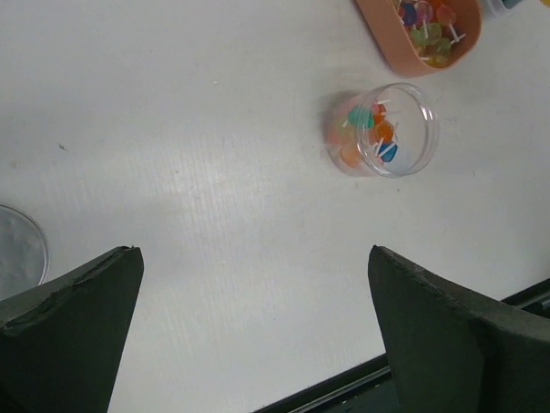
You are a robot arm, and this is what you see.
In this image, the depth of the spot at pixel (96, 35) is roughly 11.8 inches.
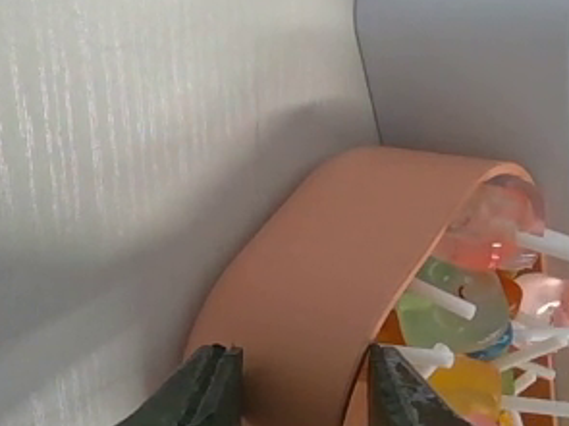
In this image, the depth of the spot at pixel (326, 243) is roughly 6.4 inches.
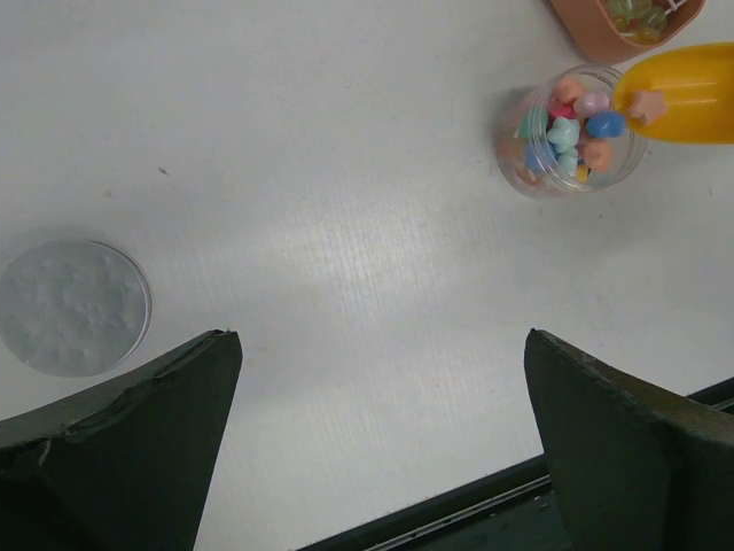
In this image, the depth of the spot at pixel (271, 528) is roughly 13.6 inches.
